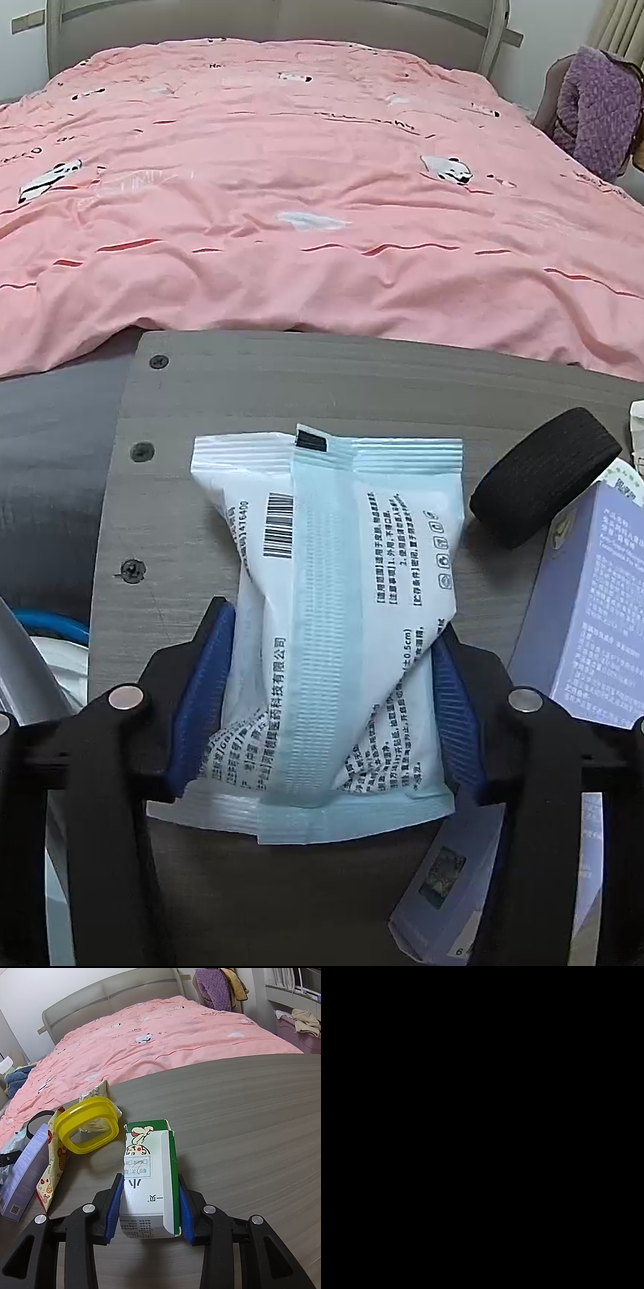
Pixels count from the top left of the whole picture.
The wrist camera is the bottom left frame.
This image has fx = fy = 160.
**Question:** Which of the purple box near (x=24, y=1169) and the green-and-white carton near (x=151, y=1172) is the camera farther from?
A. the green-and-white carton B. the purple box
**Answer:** B

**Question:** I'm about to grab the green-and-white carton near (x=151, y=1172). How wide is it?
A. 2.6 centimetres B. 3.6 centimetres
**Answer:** B

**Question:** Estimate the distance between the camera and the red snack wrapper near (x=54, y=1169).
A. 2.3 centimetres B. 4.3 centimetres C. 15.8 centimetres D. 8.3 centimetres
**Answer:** C

